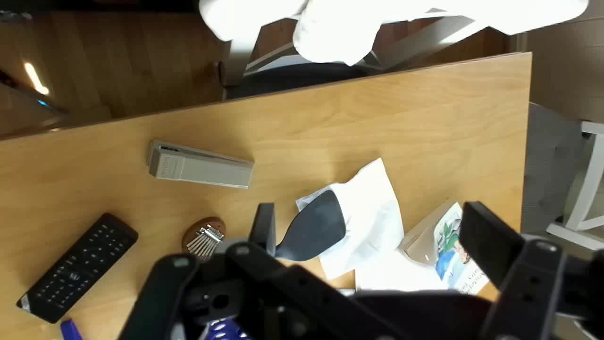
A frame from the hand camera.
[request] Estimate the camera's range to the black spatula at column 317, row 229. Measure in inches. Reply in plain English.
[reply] From the viewpoint of this photo, the black spatula at column 317, row 229 is 21.6 inches away.
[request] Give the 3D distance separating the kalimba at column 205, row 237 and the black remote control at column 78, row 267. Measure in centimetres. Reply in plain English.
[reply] The direct distance between the kalimba at column 205, row 237 and the black remote control at column 78, row 267 works out to 16.3 centimetres.
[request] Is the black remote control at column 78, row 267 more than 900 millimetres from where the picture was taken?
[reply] no
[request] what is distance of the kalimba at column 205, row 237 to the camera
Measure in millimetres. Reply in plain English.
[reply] Measured from the camera, the kalimba at column 205, row 237 is 497 millimetres away.
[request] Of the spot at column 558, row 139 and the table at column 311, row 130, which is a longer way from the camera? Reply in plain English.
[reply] Out of the spot at column 558, row 139 and the table at column 311, row 130, the one further from the camera is the spot at column 558, row 139.
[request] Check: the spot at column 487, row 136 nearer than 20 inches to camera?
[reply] no
